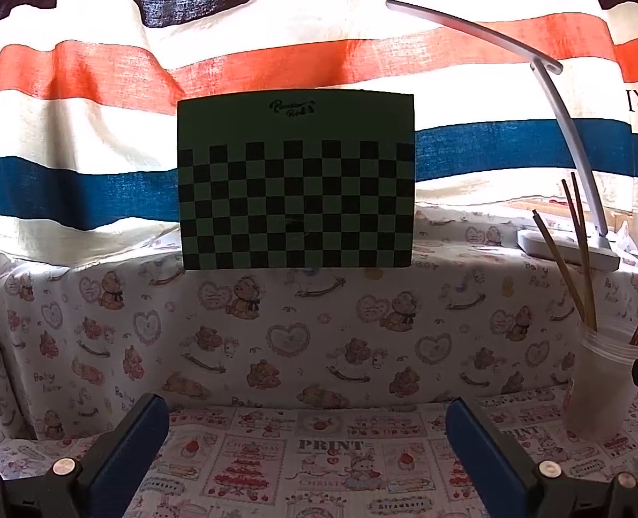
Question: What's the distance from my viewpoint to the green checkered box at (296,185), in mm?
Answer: Estimated at 227mm.

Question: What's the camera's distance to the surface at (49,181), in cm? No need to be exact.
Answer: The depth is 25cm.

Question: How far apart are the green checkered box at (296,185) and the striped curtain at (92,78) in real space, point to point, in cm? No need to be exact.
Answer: I get 24cm.

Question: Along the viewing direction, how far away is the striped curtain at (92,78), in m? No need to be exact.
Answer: I'd estimate 0.23m.

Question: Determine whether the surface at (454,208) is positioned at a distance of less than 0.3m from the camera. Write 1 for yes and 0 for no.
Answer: 0

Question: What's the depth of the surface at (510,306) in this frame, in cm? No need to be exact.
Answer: Roughly 27cm from the viewpoint.

